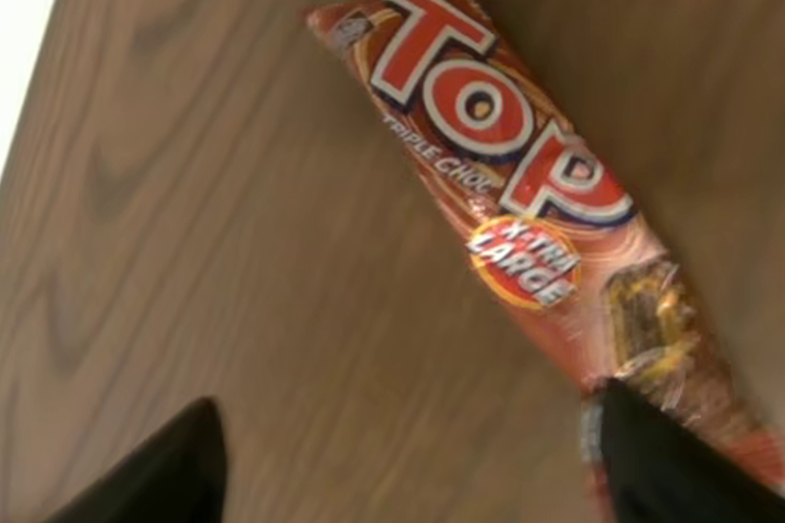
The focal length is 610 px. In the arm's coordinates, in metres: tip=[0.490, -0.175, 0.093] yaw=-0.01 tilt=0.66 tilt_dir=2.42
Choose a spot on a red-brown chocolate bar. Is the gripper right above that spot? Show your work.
Red-brown chocolate bar: pixel (574, 265)
Spot straight below the gripper: (558, 336)
Error right in the image ≈ 0.005 m
Error up in the image ≈ 0.020 m
Image right, in the arm's axes = (cos(yaw), sin(yaw)) = (cos(-0.01), sin(-0.01)) = (1.000, -0.010)
Image up, in the arm's axes = (-sin(yaw), cos(yaw)) = (0.010, 1.000)
Move = error right · image right + error up · image up = 0.005 · (1.000, -0.010) + 0.020 · (0.010, 1.000) = (0.005, 0.020) m
New position = tip + move = (0.490, -0.175) + (0.005, 0.020) = (0.495, -0.155) m
Length of the move = √(0.005² + 0.020²) = 0.021 m
Lined up (within 0.02 m)? 0.021 ≥ 0.02, so no
